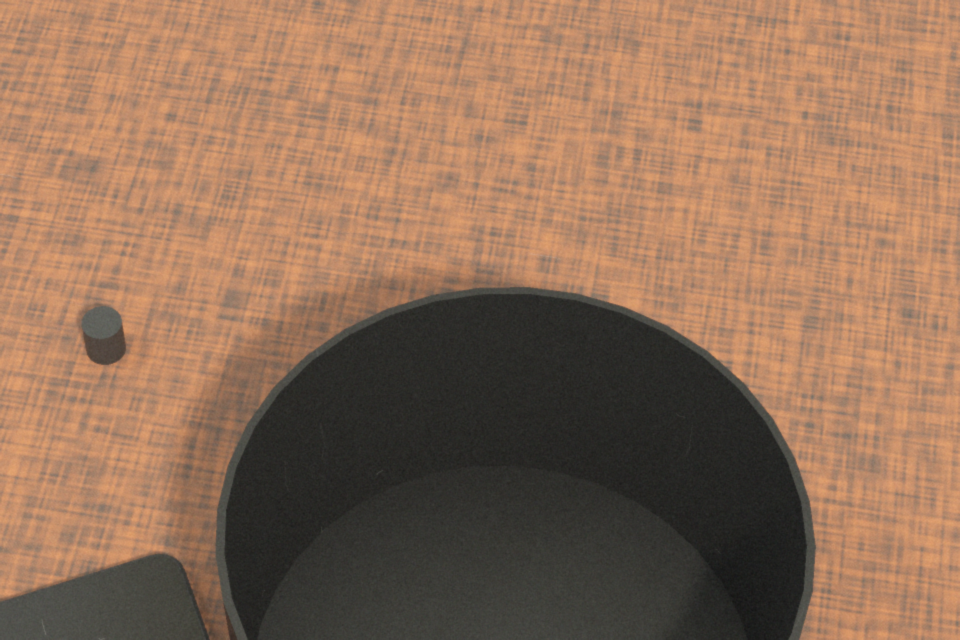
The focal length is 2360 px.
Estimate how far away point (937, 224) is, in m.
1.014
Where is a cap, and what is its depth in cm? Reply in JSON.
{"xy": [103, 335], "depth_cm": 94.5}
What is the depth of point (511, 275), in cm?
99.2
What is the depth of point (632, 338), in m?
0.848
